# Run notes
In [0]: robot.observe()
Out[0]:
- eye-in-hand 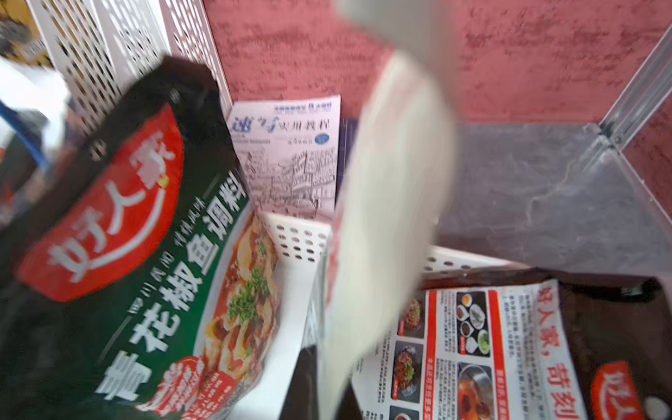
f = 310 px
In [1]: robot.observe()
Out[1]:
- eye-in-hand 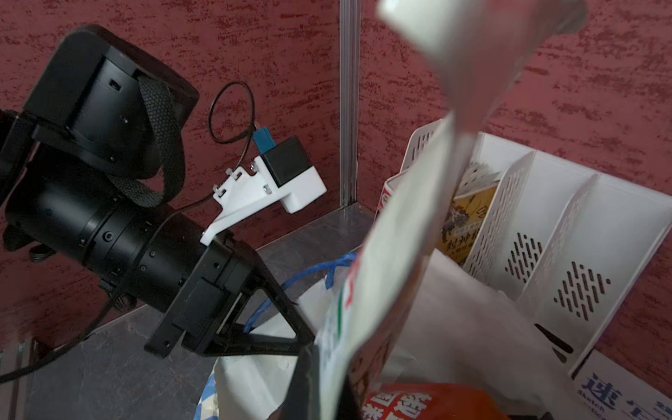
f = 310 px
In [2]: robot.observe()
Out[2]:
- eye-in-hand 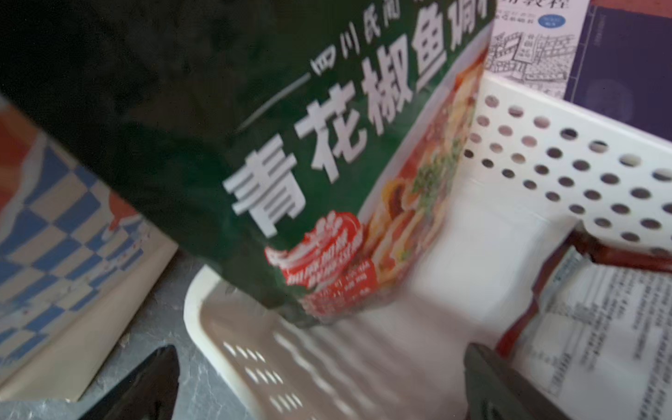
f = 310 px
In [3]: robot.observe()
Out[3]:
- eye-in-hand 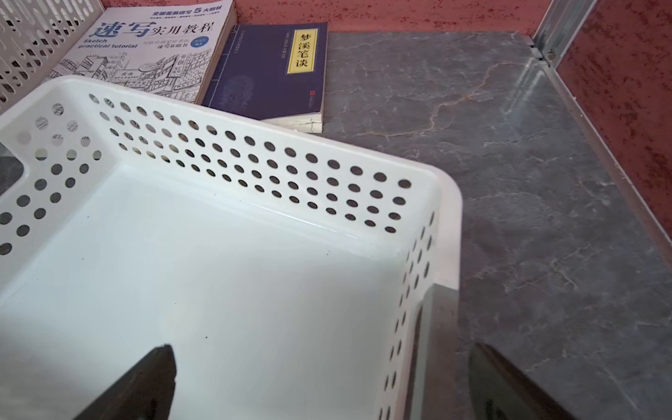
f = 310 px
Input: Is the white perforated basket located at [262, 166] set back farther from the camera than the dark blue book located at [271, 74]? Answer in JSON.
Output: {"value": false}
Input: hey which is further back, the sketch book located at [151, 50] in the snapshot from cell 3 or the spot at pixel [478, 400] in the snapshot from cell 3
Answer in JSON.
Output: {"value": "sketch book located at [151, 50] in the snapshot from cell 3"}
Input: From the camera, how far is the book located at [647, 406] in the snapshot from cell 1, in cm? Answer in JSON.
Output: {"value_cm": 46.4}
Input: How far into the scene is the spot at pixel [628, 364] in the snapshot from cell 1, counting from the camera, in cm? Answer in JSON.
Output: {"value_cm": 49.6}
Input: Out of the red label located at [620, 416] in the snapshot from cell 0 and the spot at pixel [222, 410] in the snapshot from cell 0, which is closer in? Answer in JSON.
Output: {"value": "red label located at [620, 416] in the snapshot from cell 0"}
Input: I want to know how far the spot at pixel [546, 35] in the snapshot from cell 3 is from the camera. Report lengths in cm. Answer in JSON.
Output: {"value_cm": 42.9}
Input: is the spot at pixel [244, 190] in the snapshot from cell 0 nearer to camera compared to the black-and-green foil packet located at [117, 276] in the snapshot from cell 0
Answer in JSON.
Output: {"value": false}
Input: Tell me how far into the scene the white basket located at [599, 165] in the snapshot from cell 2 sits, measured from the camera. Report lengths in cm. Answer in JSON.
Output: {"value_cm": 19.7}
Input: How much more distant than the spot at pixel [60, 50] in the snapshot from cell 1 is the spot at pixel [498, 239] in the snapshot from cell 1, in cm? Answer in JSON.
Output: {"value_cm": 40.4}
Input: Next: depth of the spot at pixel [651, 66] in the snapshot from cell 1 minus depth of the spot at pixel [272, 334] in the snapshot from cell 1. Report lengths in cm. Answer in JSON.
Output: {"value_cm": 12.2}
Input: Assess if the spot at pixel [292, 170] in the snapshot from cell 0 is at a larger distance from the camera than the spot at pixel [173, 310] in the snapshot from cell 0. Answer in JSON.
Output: {"value": true}
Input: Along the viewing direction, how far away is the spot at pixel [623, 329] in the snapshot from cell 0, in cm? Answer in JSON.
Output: {"value_cm": 19.4}
